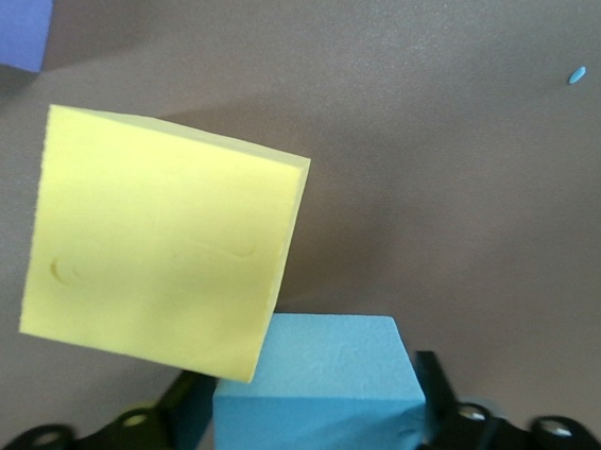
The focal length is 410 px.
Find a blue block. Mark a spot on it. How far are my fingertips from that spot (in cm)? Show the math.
Where the fingertips would meet: pixel (315, 365), depth ~ 16.4 cm
Blue block: pixel (320, 395), depth ~ 11.8 cm
Forward = object depth - fingertip depth = 11.8 - 16.4 = -4.6 cm
Right of the fingertips ~ 0.4 cm
Down from the fingertips ~ -0.8 cm
Distance = sqrt(forward**2 + right**2 + down**2) = sqrt((-4.6)**2 + 0.4**2 + (-0.8)**2) = 4.7 cm
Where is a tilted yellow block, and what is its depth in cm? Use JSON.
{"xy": [160, 247], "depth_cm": 10.2}
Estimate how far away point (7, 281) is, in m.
0.161
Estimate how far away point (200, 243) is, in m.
0.102
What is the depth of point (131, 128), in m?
0.097
